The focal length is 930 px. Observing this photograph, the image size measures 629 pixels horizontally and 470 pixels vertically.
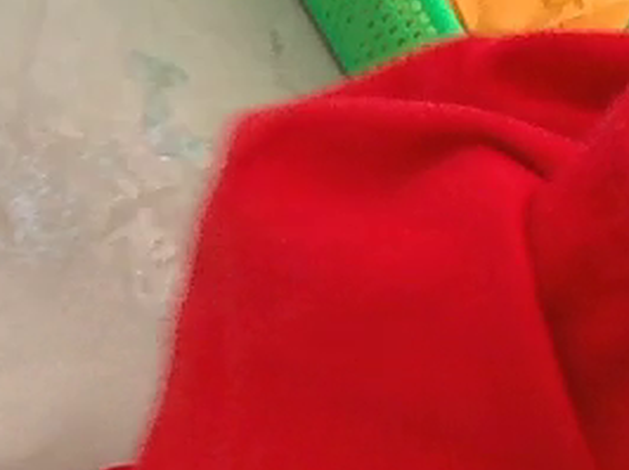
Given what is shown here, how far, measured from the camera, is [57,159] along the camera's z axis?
0.390 meters

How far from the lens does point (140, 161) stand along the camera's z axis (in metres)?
0.413

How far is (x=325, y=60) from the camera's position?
1.680 feet

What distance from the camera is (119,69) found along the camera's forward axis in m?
0.429

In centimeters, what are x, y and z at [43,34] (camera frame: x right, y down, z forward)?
(-11.3, -8.5, 41.4)

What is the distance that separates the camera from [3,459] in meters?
0.325

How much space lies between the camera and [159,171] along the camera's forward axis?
41.6 cm

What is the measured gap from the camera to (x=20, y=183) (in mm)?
376

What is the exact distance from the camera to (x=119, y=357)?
0.366m

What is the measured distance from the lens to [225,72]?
0.466m
